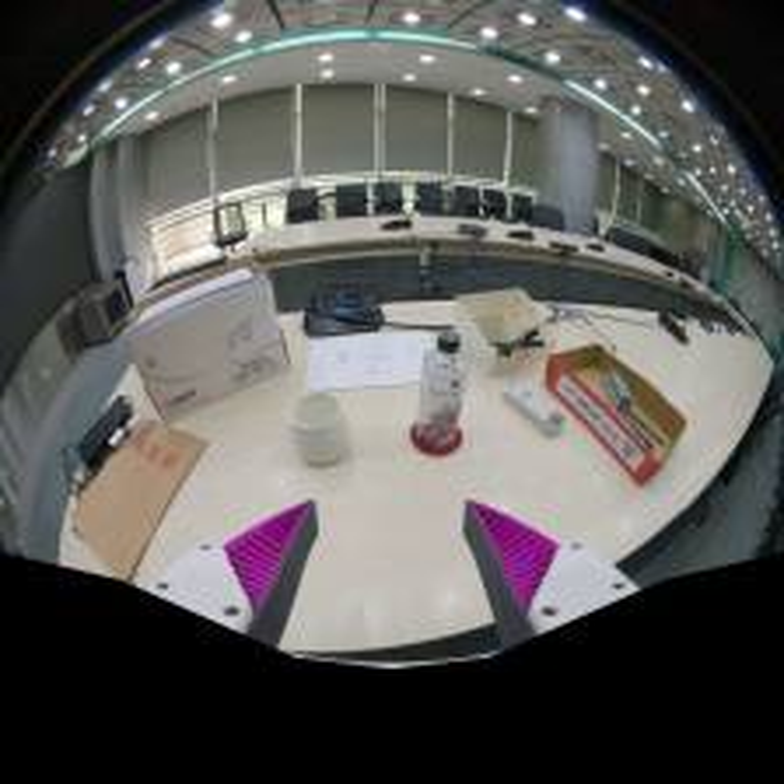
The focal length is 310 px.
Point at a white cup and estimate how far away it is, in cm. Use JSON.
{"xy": [320, 428], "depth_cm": 41.9}
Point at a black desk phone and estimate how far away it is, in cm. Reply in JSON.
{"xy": [344, 313], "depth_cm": 77.1}
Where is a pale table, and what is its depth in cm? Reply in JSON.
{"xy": [404, 526], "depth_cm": 39.2}
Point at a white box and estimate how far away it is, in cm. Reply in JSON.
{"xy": [211, 344], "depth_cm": 50.1}
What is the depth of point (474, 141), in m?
4.22
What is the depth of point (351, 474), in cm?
45.8
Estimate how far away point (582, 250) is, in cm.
198.7
